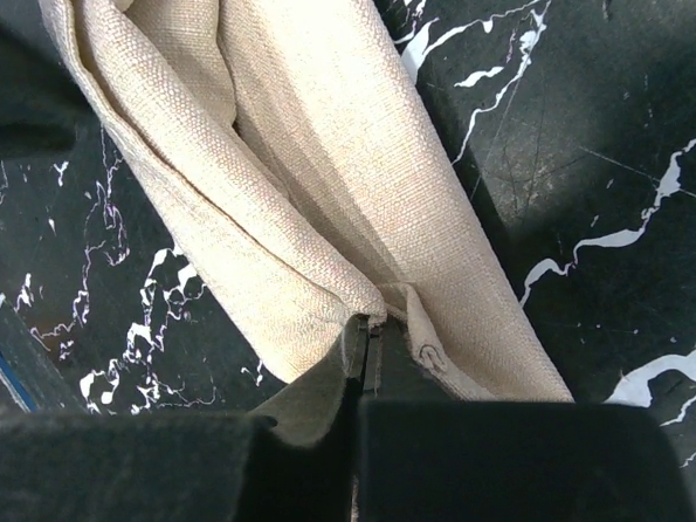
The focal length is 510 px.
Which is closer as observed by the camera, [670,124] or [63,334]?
[670,124]

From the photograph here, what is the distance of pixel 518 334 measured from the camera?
0.129m

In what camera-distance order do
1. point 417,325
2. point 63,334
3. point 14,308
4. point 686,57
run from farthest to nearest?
1. point 14,308
2. point 63,334
3. point 417,325
4. point 686,57

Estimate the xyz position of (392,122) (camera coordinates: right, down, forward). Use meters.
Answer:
(0.012, -0.035, 0.128)

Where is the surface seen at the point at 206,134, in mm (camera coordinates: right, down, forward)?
(-36, -32, 133)

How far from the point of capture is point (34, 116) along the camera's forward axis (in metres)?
0.135

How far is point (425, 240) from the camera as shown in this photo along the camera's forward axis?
0.438ft

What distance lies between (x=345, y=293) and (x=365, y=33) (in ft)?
0.218

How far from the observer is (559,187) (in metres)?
0.116

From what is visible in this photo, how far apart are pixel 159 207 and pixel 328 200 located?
0.048 m

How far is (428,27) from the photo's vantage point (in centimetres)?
12.3

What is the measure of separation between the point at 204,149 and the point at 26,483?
0.364 feet

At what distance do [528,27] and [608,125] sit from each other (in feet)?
0.093

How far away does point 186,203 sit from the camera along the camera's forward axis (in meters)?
0.145

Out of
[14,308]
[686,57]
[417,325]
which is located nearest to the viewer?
[686,57]

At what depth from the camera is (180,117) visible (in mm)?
131

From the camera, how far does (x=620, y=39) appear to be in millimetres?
100

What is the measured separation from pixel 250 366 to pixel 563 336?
0.127m

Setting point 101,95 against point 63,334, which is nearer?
point 101,95

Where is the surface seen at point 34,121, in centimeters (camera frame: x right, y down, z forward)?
(-8.0, -3.6, 13.8)

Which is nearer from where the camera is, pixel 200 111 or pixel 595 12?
pixel 595 12

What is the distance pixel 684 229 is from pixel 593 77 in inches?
1.52

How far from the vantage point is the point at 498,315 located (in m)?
0.130
